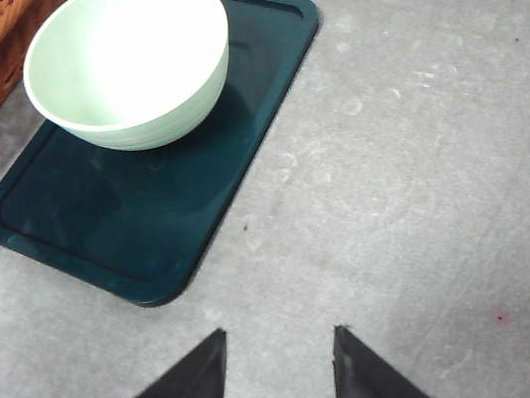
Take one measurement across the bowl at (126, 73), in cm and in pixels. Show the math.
Real size ≈ 12.6 cm
Edges: (24, 74), (225, 74)
Apparent size = 225 - 24 = 201 px
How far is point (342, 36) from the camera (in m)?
0.344
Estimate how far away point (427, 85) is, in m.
0.316
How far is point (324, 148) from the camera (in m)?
0.306
